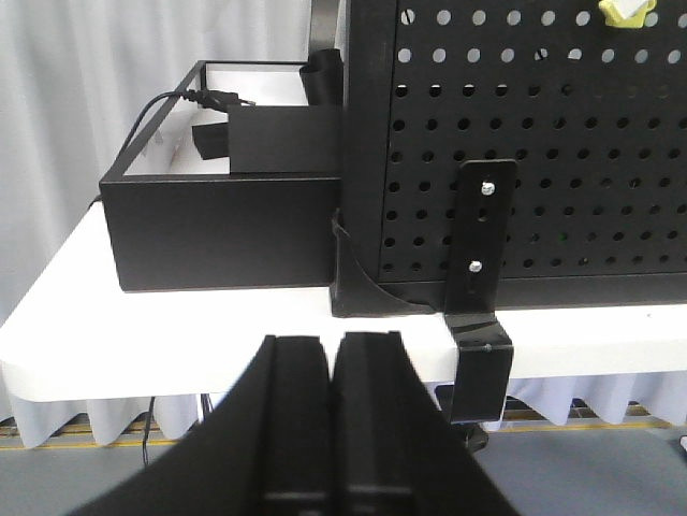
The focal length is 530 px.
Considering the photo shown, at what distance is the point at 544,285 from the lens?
0.992 feet

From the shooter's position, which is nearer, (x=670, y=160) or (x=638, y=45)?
(x=638, y=45)

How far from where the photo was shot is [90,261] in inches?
13.77

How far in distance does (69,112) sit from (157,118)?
649 mm

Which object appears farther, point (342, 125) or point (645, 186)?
point (645, 186)

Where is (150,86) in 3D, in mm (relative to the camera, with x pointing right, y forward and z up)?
(-323, 945, 261)

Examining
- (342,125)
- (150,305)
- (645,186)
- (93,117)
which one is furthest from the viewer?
(93,117)

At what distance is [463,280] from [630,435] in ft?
4.350

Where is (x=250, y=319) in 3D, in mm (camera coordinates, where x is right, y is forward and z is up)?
(-47, 300, -49)

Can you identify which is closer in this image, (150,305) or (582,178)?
(582,178)

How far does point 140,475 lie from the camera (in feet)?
0.217

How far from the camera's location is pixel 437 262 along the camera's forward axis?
0.947 feet

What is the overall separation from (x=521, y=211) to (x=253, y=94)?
0.395m

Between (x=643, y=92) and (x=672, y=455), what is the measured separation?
4.458ft

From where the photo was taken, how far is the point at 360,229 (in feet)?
0.905

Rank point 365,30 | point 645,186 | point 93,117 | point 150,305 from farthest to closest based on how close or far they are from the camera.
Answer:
point 93,117
point 150,305
point 645,186
point 365,30

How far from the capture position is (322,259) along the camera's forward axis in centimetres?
31.8

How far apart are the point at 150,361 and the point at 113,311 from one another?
0.156ft

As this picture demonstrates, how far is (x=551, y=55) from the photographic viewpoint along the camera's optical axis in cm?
24.4

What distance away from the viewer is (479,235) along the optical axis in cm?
28.0

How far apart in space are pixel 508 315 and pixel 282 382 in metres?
0.243

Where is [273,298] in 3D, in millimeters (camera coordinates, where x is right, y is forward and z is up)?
(-36, 317, -39)

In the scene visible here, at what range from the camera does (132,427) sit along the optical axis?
1277 millimetres
